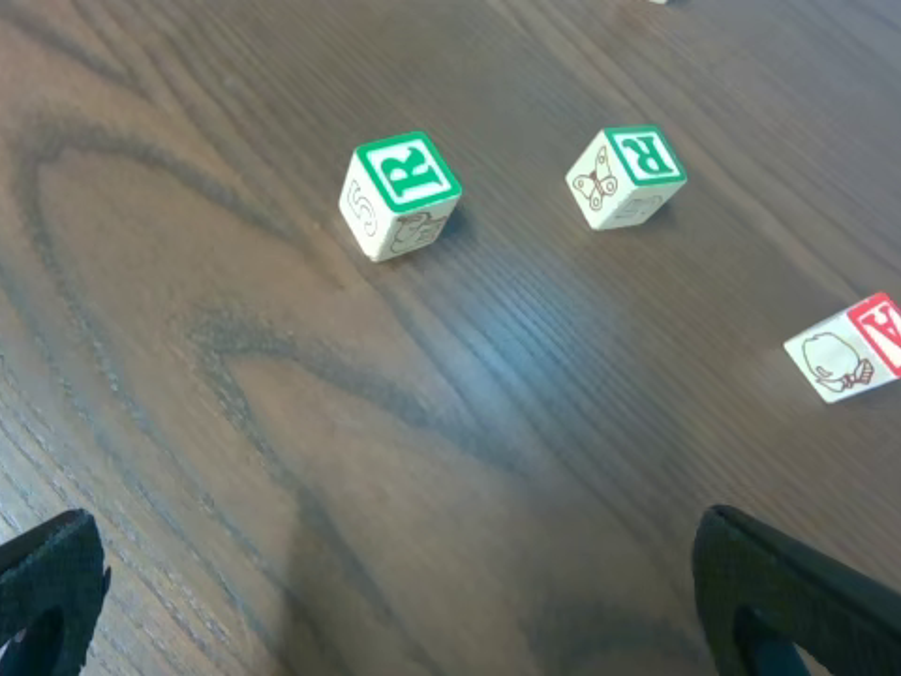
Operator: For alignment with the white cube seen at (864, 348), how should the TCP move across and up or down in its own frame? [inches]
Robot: It's 7.1 inches right and 1.1 inches down.
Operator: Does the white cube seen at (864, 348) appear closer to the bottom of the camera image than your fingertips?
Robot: No.
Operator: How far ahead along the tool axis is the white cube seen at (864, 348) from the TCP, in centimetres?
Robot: Around 13.7 centimetres to go.
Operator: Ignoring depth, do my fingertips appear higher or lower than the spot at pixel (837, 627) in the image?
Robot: In the image, the fingertips appear higher than the spot at pixel (837, 627).
